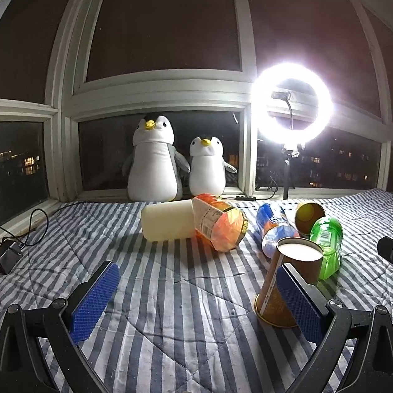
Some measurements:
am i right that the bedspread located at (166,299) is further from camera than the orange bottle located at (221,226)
No.
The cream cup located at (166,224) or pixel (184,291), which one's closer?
Pixel (184,291).
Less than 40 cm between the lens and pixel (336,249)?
Yes.
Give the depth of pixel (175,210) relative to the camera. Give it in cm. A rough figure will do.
Approx. 34 cm.
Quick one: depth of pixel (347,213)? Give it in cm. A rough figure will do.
Approx. 46 cm.
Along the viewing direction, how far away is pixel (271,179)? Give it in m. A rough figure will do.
Approx. 0.66 m.
